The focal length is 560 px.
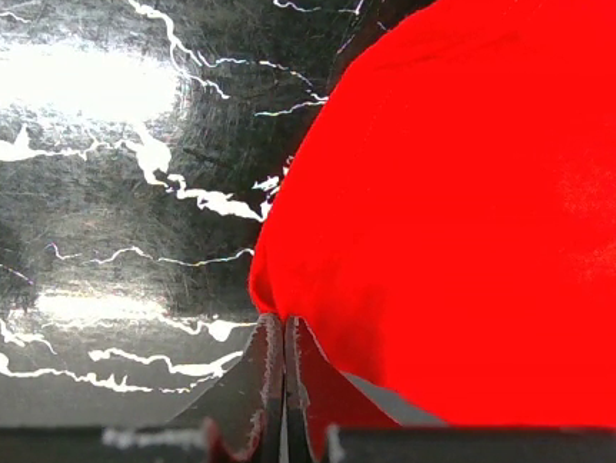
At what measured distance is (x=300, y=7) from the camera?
0.149 meters

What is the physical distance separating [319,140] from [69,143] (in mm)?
68

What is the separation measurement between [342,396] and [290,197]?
2.93 inches

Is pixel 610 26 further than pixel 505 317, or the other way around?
pixel 505 317

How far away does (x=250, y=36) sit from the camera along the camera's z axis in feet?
0.490

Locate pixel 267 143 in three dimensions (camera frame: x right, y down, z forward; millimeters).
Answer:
(-11, -24, 158)

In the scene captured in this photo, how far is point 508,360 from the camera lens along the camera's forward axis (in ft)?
0.593

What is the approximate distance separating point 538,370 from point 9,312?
0.167 meters

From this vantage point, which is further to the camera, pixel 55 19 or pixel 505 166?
pixel 505 166

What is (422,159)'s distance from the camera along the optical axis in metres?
0.158

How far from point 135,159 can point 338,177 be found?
56 mm

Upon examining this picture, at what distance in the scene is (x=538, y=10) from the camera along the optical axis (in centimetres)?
13.9

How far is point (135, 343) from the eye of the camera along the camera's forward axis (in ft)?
0.556

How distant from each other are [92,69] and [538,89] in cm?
11.9

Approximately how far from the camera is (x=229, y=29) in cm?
14.8

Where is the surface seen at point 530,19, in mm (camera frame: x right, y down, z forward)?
(55, -52, 141)

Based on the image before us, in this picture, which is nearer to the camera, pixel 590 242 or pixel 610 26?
pixel 610 26

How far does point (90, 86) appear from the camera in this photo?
147 mm

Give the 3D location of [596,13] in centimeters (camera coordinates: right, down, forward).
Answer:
(7.2, -5.4, 14.2)

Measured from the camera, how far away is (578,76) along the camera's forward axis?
0.153 metres

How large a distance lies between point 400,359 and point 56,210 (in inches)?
4.38
